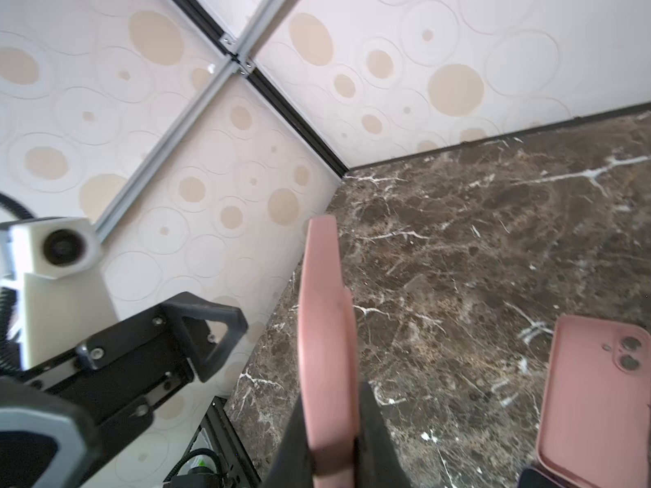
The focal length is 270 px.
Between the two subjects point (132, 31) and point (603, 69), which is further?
point (132, 31)

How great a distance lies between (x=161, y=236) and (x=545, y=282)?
2.429 feet

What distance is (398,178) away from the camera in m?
0.667

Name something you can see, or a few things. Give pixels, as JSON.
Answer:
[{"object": "pink case", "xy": [323, 316]}]

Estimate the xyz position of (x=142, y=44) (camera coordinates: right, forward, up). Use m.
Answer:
(-0.404, 0.620, 0.414)

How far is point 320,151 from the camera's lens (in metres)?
0.870

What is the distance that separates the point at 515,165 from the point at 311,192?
1.875ft

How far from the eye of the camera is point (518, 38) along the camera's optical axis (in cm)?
40.1

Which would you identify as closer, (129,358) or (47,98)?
(129,358)

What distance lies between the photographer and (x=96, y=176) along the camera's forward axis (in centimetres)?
58.8

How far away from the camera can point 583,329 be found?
0.946ft

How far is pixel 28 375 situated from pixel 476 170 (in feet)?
1.984

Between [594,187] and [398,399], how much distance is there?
0.385 m

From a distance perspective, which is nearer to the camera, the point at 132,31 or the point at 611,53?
the point at 611,53

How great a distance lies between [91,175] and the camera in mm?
583

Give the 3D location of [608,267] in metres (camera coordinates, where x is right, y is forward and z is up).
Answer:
(0.327, 0.301, -0.026)

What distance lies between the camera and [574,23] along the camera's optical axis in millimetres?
356

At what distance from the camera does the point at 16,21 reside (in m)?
0.516
